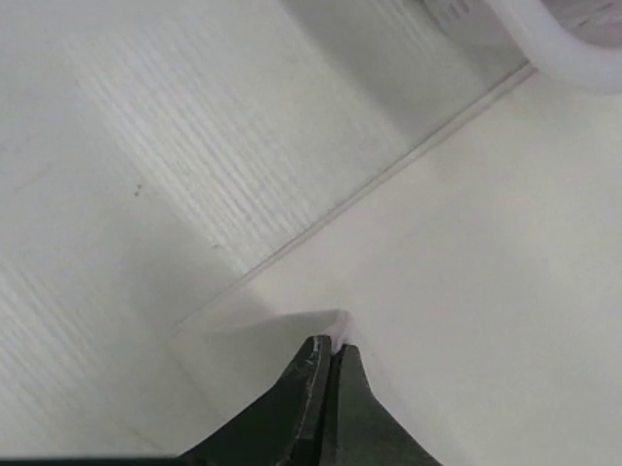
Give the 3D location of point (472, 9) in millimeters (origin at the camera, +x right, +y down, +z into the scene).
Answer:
(60, -82, 222)

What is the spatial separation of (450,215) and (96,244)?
6.14 inches

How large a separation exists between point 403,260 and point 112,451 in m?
0.151

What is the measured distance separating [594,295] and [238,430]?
0.853ft

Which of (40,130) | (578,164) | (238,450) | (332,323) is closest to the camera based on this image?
(238,450)

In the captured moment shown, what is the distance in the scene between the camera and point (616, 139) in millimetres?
297

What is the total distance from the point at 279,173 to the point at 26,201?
10.1cm

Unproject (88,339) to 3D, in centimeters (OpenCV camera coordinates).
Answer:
(-9.1, 4.4, 24.6)

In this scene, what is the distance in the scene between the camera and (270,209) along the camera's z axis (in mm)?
261

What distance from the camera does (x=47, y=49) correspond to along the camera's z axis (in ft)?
0.796

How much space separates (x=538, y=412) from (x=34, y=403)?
0.767 feet

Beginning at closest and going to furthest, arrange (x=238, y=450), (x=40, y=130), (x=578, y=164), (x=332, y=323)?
(x=238, y=450), (x=40, y=130), (x=332, y=323), (x=578, y=164)

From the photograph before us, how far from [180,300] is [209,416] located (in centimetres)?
5.2

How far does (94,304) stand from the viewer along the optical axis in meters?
0.246

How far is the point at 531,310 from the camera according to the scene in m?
0.288

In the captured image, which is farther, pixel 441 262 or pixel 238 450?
pixel 441 262

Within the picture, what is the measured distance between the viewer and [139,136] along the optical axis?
0.820 feet

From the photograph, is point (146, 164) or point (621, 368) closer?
point (146, 164)

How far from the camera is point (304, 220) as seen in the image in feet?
0.866

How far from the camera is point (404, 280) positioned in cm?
27.4

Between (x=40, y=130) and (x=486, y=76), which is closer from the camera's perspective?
(x=40, y=130)

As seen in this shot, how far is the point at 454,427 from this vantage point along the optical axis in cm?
28.0

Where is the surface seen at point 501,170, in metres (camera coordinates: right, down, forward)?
(0.092, -0.030, 0.283)
